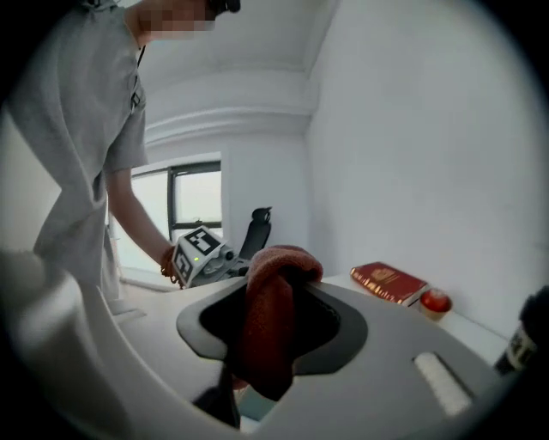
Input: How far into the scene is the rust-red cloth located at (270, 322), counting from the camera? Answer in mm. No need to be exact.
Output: Roughly 75 mm
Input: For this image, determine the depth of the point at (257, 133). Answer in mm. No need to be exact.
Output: Roughly 1469 mm
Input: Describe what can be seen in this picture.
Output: A rust-red cloth is bunched up in the middle of the view, with a person standing on the left holding a device that has black and white square markers on it. To the right are a flat red item with gold markings, a small container with something red in it, and a dark object at the edge.
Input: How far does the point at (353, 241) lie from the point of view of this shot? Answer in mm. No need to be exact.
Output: Roughly 747 mm
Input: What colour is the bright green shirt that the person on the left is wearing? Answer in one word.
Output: Grey
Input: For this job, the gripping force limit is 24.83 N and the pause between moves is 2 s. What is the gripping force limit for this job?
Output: The gripping force limit is 24.83 N.
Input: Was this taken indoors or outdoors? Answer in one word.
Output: Indoors
